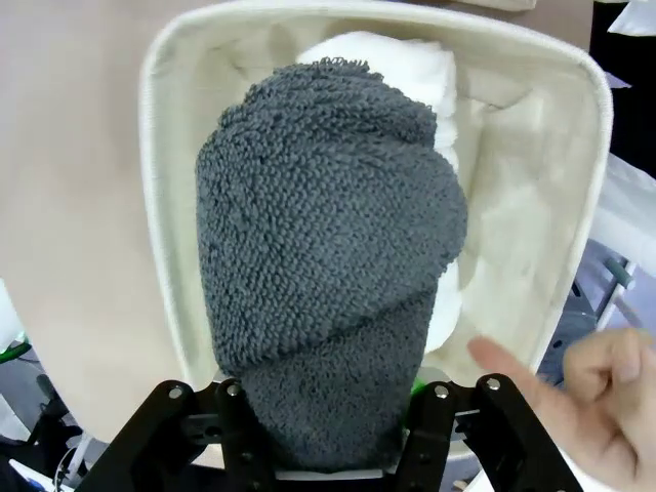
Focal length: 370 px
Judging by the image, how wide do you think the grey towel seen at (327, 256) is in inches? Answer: 2.5 inches
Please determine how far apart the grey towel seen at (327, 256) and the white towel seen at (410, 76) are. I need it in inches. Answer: 4.7 inches
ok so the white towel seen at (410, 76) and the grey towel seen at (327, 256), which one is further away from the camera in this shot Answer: the white towel
